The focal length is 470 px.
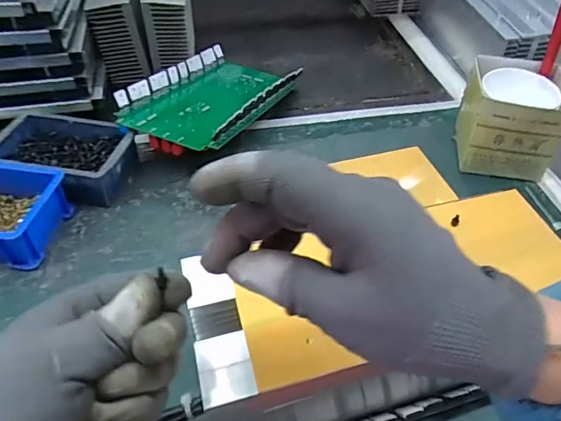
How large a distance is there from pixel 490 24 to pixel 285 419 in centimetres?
63.9

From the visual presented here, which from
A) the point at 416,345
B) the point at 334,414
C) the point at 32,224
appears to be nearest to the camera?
the point at 416,345

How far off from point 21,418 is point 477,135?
0.524 metres

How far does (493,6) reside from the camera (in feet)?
2.363

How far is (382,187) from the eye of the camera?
0.189 m

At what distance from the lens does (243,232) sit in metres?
0.212

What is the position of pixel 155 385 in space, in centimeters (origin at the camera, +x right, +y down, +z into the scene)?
(-6.0, 8.5, 23.2)

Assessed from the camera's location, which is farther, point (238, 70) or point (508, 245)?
point (238, 70)

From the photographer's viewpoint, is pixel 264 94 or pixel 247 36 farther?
pixel 247 36

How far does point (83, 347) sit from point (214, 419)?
0.198 meters

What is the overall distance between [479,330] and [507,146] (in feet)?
1.438

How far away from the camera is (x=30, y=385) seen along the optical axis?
197 millimetres

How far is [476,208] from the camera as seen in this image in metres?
0.397

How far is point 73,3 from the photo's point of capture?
0.633 m

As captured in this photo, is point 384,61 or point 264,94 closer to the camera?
point 264,94

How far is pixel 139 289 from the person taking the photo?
0.746ft

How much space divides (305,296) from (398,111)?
560 mm

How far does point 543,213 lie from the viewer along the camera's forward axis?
514 mm

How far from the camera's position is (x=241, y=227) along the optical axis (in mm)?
211

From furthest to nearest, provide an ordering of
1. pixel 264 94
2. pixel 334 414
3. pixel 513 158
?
pixel 264 94 > pixel 513 158 > pixel 334 414

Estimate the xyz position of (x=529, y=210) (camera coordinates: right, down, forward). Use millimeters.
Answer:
(211, 0, 381)

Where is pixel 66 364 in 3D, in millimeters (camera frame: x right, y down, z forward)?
(-89, 64, 202)

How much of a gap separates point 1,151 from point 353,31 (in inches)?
24.97
